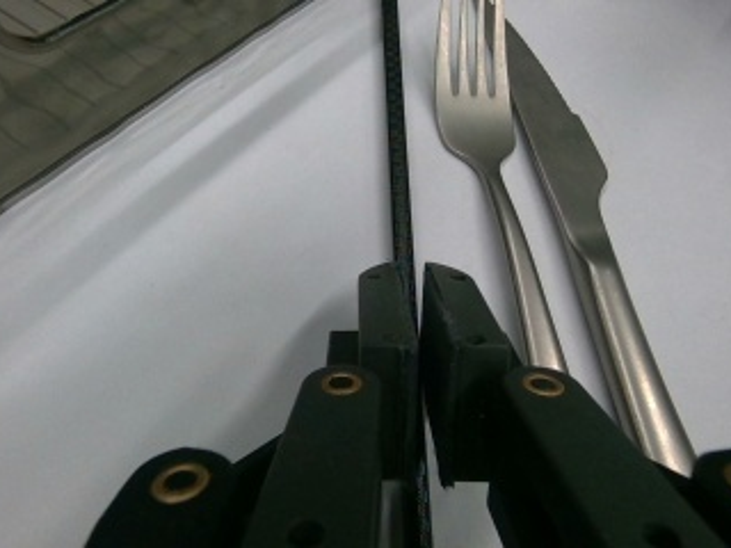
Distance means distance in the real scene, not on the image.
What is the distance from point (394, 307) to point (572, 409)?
1.28 inches

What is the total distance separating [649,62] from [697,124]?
0.031m

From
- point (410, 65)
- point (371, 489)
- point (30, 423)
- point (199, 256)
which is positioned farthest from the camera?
point (410, 65)

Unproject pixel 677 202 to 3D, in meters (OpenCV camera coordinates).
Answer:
(0.090, -0.021, 0.141)

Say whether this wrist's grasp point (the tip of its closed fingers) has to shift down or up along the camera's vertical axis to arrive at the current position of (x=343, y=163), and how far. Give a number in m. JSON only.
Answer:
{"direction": "up", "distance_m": 0.037}

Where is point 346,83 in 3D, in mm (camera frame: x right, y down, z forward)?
(-6, -60, 155)

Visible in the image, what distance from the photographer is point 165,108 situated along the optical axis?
5.60 inches

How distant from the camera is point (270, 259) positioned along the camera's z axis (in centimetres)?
12.0

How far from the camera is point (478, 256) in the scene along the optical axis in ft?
0.412

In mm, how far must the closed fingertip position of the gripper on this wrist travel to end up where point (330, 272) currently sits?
22

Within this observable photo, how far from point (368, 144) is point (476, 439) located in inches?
3.70

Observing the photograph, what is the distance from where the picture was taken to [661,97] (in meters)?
0.165

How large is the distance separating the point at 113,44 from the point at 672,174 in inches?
6.22

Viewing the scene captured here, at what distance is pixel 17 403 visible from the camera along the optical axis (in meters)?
0.098

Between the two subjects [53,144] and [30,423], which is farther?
[53,144]

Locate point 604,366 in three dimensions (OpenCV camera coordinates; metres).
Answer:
(0.053, 0.021, 0.110)

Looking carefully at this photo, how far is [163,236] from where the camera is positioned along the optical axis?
0.396ft

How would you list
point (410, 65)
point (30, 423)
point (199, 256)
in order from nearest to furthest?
point (30, 423), point (199, 256), point (410, 65)

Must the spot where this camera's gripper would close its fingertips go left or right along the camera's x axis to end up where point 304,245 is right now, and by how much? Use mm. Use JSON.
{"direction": "left", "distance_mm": 26}

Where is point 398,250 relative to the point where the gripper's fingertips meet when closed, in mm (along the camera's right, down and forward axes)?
(-3, -12, 10)

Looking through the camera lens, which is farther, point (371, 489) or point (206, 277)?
point (206, 277)

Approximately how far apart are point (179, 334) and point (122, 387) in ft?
0.050

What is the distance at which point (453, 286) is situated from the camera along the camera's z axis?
0.287ft

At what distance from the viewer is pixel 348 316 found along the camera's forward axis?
0.114 metres

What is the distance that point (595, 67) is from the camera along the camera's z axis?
170 mm

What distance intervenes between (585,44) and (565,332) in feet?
0.388
